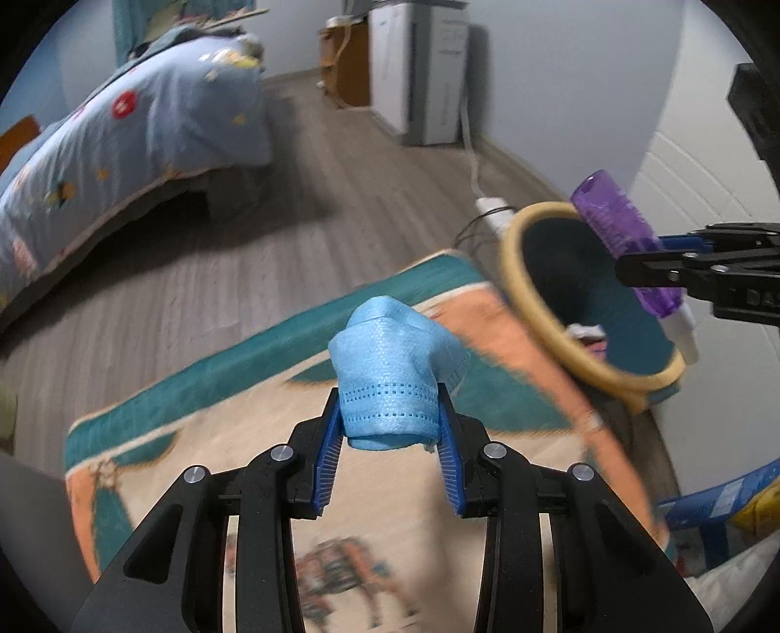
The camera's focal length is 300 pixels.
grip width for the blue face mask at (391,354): 4.3 cm
